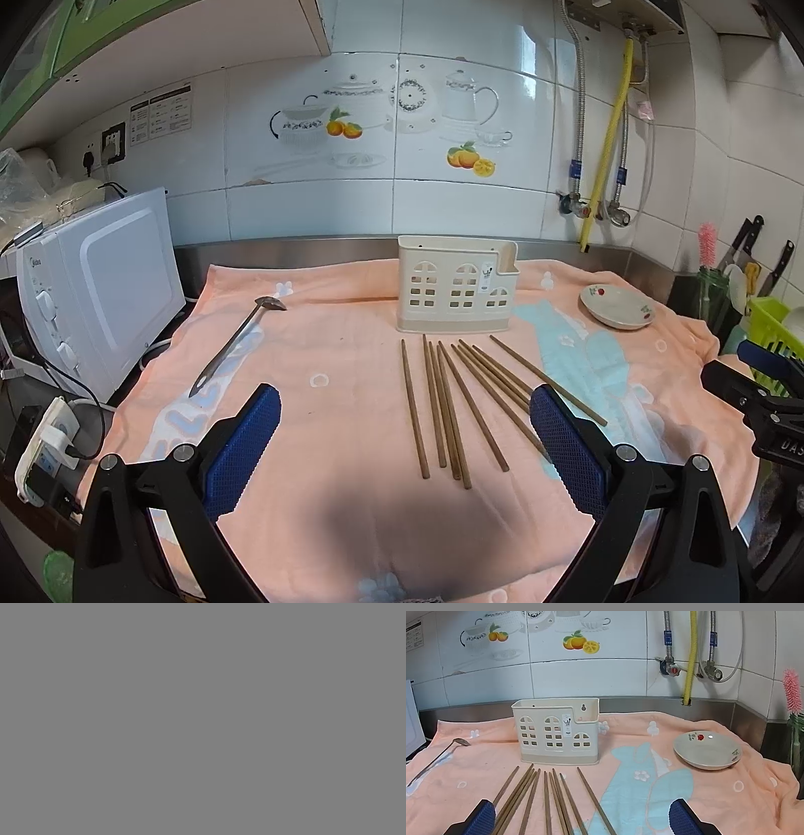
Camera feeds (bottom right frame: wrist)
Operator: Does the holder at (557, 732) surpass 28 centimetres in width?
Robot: No
